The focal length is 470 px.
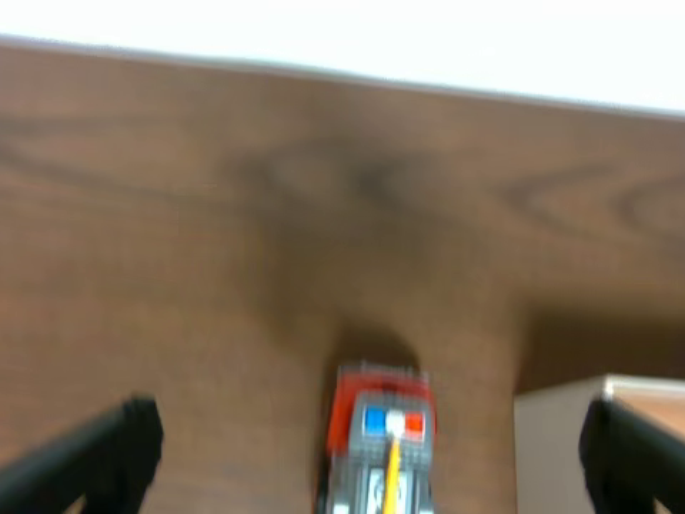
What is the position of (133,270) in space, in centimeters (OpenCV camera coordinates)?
(-14.0, 0.9, 31.8)

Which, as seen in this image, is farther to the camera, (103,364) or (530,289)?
(530,289)

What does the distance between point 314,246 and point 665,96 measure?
0.334 meters

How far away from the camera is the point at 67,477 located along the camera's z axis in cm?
7.2

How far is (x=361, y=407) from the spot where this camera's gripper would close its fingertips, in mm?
138

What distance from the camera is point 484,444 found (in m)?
0.287

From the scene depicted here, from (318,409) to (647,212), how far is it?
30.4cm

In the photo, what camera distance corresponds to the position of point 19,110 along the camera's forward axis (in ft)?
1.183

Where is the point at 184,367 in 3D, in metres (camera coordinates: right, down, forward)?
(-0.099, 0.070, 0.295)

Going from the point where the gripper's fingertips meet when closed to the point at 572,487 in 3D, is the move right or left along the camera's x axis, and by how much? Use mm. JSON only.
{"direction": "right", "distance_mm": 109}

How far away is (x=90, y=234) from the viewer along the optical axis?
325 millimetres

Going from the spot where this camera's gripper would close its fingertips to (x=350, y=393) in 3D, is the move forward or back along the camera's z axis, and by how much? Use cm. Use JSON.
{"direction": "forward", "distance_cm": 15.8}

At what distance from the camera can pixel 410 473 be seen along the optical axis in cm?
21.4

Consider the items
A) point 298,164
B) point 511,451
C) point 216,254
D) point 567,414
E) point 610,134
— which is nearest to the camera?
point 567,414

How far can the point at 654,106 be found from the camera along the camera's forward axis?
400mm

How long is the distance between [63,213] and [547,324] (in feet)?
1.145

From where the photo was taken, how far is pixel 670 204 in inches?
14.54

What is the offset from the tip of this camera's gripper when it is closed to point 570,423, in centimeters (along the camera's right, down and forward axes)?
(11.2, 5.0, 13.3)

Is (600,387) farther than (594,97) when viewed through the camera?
No

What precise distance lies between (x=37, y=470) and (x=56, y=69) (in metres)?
0.405

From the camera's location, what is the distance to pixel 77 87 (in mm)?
373

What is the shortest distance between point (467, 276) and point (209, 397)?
0.631 feet

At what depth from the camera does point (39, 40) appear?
1.274ft

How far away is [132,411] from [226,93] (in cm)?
33.8

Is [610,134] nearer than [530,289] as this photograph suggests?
No

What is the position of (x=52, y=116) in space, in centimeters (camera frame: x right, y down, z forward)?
(-22.1, -10.7, 36.1)

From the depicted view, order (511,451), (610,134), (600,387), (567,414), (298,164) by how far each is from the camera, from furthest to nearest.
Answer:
(610,134), (298,164), (511,451), (567,414), (600,387)
